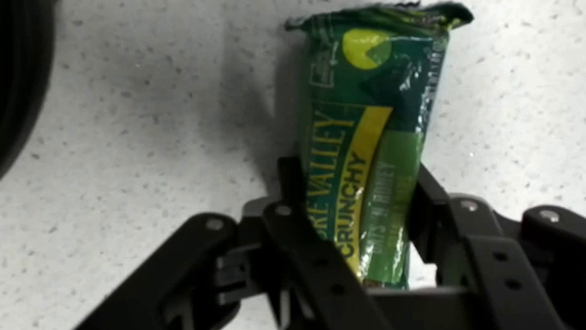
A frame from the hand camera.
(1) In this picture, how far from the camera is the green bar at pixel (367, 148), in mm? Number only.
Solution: 138
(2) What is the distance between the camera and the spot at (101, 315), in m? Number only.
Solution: 0.088
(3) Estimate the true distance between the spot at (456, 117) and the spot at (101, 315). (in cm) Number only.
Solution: 13.3
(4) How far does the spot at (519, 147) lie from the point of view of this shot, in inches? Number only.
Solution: 6.9
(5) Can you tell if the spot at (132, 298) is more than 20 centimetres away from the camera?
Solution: no
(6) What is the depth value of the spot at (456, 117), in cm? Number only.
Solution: 17.0
